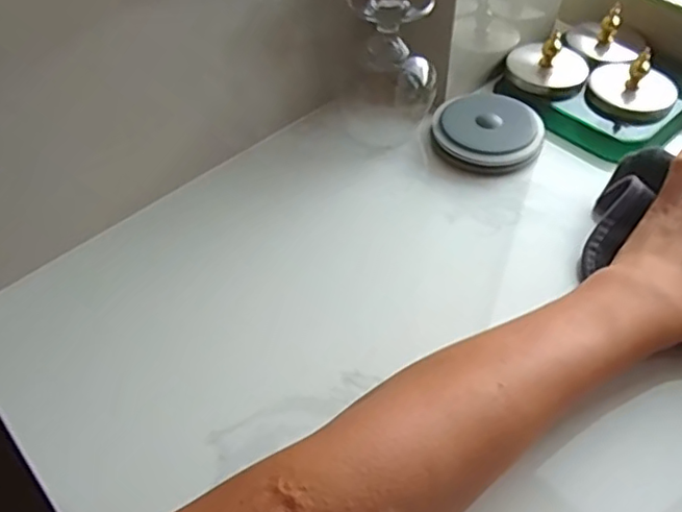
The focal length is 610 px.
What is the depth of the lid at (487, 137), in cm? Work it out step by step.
Endpoints: (430, 132), (545, 132)
Real span ≈ 9.2 cm
Span in the image = 545 - 430 = 115 px
Depth = focal length · real span / span in the image = 610 · 9.2 / 115 = 48.8 cm
